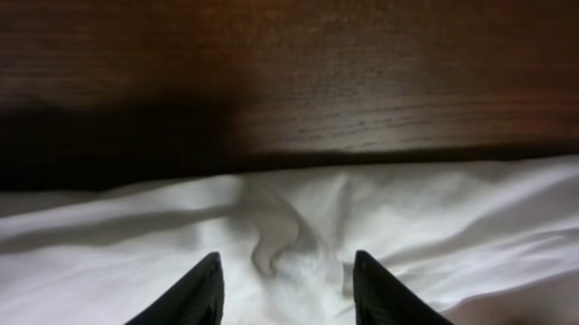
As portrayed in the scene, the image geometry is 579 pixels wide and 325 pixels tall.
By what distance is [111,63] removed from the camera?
0.089 m

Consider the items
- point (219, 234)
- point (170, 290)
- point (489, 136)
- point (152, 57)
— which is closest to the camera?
point (170, 290)

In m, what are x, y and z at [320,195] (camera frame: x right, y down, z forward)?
(0.013, 0.015, 0.133)

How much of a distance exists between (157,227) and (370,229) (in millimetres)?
98

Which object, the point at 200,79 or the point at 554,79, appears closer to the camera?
the point at 200,79

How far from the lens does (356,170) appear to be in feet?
0.446

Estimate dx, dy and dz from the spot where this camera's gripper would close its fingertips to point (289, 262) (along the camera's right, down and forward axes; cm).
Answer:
(0.0, 1.5, 4.8)

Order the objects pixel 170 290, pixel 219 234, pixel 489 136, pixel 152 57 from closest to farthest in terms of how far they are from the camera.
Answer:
pixel 170 290, pixel 152 57, pixel 219 234, pixel 489 136

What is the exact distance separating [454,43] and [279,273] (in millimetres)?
128

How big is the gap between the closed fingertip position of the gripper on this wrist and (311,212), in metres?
0.043

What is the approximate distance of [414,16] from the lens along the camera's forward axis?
0.350ft

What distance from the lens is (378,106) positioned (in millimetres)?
124

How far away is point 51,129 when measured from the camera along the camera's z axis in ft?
0.308

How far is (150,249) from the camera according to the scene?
12.2cm

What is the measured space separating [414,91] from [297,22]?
6.0 centimetres

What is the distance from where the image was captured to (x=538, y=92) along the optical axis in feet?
0.474

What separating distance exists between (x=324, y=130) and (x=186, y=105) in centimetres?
5.4

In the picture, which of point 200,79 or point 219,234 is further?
point 219,234

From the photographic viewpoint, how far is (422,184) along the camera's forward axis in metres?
0.145

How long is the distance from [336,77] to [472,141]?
0.088m

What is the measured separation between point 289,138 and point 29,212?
3.77 inches

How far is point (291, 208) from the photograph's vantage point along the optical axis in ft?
0.435

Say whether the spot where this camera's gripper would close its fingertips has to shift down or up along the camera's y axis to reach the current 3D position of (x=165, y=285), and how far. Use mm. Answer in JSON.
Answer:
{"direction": "down", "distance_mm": 24}

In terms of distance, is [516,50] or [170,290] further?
[516,50]

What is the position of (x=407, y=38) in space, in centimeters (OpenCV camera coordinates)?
(4.4, -4.7, 11.1)

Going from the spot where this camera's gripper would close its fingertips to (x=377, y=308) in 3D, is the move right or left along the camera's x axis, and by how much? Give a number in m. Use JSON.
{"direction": "right", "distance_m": 0.022}

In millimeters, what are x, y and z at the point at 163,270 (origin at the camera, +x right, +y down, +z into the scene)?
(-57, 48, 131)
